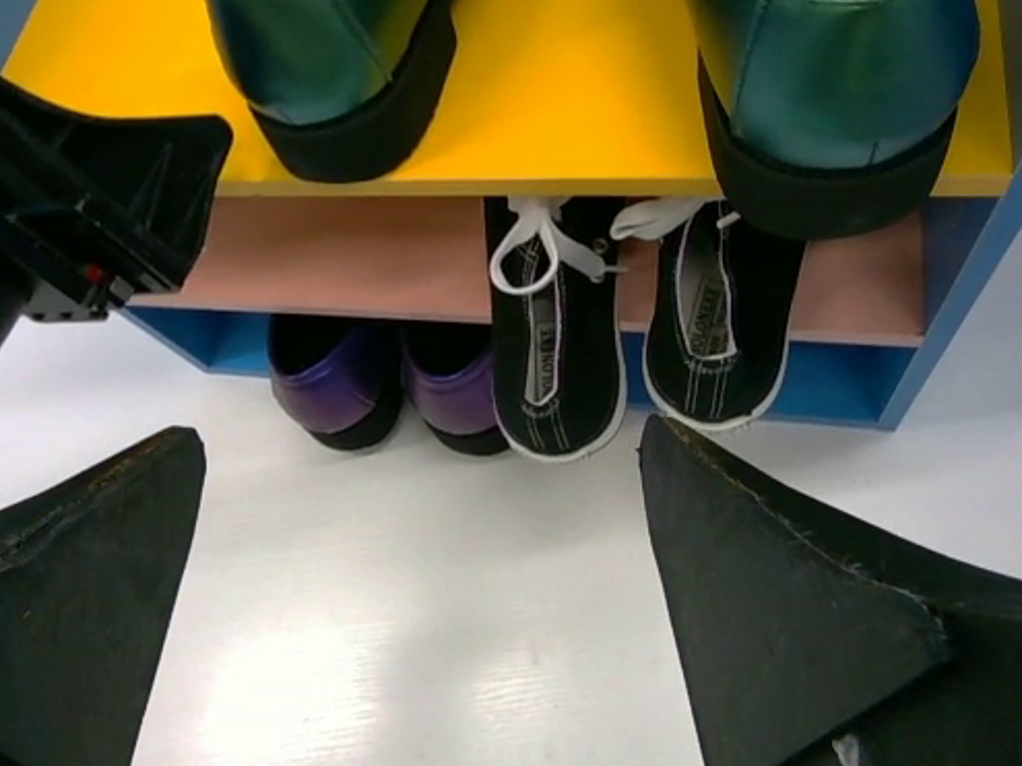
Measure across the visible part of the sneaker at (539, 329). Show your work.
Actual size ~ 5.9 cm
Edges: (493, 330), (615, 329)
Apparent size = sqrt((615 - 493)**2 + (330 - 329)**2) = 122 px
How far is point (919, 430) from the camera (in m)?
0.497
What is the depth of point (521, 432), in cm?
37.9
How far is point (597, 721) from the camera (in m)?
0.481
